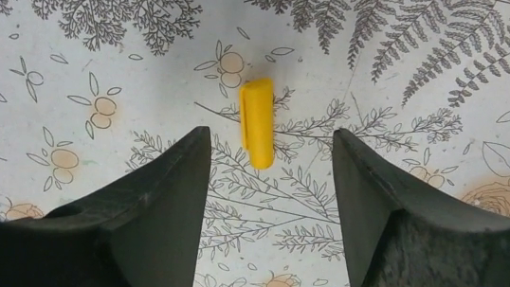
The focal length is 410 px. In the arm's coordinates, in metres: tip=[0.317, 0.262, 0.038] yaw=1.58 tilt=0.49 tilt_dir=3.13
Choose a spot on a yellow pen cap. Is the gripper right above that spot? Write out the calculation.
Yellow pen cap: pixel (256, 98)
Where the gripper would land: (270, 103)
Offset right in the image ≈ -0.006 m
Offset up in the image ≈ 0.003 m
Image right, in the arm's axes = (cos(yaw), sin(yaw)) = (cos(1.58), sin(1.58)) = (-0.009, 1.000)
Image up, in the arm's axes = (-sin(yaw), cos(yaw)) = (-1.000, -0.009)
Move = offset right × image right + offset up × image up = -0.006 × (-0.009, 1.000) + 0.003 × (-1.000, -0.009) = (-0.003, -0.006) m
New position = tip + move = (0.317, 0.262) + (-0.003, -0.006) = (0.314, 0.256) m
Distance to move = √((-0.003)² + (-0.006)²) = 0.007 m
Lined up (within 0.02 m)? 0.007 < 0.02, so yes
